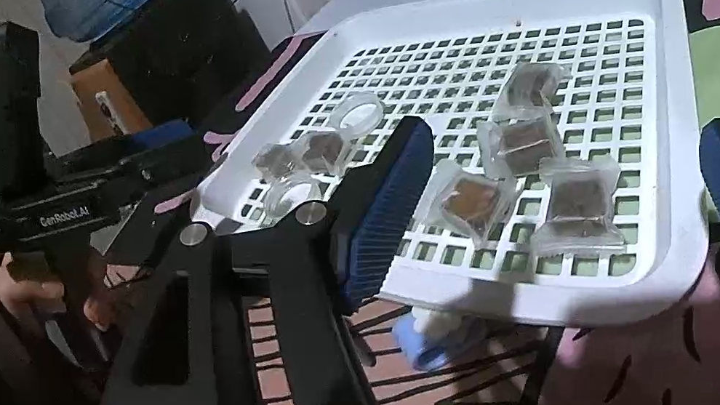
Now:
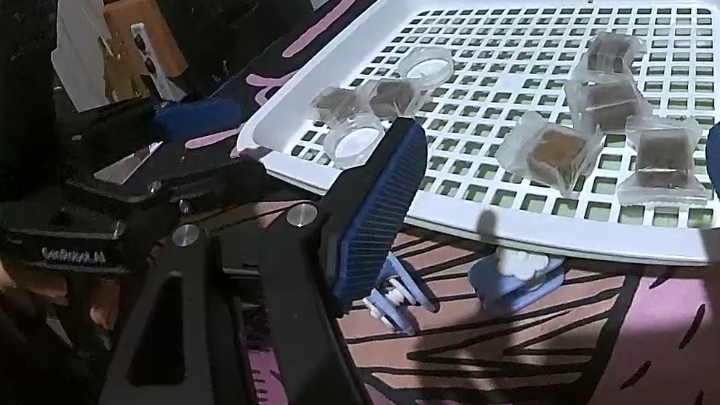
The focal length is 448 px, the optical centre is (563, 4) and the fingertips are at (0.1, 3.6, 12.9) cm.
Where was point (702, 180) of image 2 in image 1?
[624, 222]
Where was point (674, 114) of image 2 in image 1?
[598, 147]
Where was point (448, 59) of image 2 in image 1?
[378, 102]
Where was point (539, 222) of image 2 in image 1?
[458, 276]
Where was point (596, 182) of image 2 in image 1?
[514, 230]
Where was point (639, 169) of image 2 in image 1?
[551, 217]
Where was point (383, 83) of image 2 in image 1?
[315, 136]
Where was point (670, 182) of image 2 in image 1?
[583, 231]
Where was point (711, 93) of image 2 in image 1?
[638, 118]
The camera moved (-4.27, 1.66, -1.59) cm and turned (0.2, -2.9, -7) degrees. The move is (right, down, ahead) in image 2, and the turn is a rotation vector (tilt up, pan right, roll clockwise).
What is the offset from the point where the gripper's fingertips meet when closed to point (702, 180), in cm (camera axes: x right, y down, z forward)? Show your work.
Same point in image 1: (624, 222)
Lens distortion: too large to triangulate
Depth by eye ≈ 19.9 cm
Right of the camera ≈ 6.8 cm
Down from the camera ≈ 8.6 cm
From the fingertips = (right, down, depth) - fingertips = (6.8, 8.6, 19.9) - (0.1, 3.6, 12.9) = (6.7, 5.0, 7.0) cm
If I closed now, would that point be between the fingertips? no
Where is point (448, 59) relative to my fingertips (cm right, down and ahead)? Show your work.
Same point in image 1: (378, 102)
Lens distortion: too large to triangulate
Depth by eye ≈ 32.5 cm
Right of the camera ≈ -8.6 cm
Down from the camera ≈ 4.1 cm
From the fingertips = (right, down, depth) - fingertips = (-8.6, 4.1, 32.5) - (0.1, 3.6, 12.9) = (-8.7, 0.5, 19.6) cm
If I closed now, would that point be between the fingertips? no
